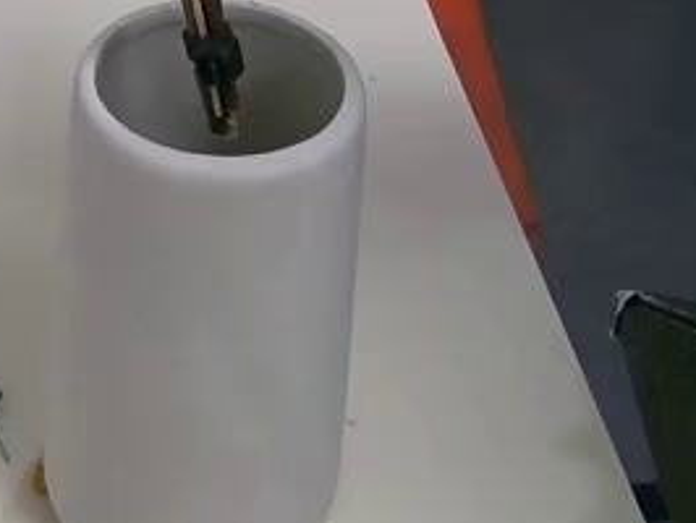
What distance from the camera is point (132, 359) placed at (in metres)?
0.210

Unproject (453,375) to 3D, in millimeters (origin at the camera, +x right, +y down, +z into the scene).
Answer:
(32, 36, 331)

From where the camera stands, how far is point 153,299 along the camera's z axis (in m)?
0.199

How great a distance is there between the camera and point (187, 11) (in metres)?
0.198

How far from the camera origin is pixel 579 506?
0.305 m

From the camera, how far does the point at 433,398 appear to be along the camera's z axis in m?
0.324

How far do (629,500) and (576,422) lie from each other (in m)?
0.029

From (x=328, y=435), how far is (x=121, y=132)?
0.317 ft

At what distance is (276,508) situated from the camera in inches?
9.64

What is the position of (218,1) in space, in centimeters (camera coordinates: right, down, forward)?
(-2.5, -5.0, 19.6)

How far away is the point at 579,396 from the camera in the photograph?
334mm

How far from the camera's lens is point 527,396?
331mm

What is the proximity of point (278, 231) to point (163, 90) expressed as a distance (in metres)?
0.049

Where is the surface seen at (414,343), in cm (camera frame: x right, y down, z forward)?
(2.0, 2.6, 33.8)

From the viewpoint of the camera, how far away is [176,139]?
22.6 cm

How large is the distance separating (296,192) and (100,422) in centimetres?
7.5
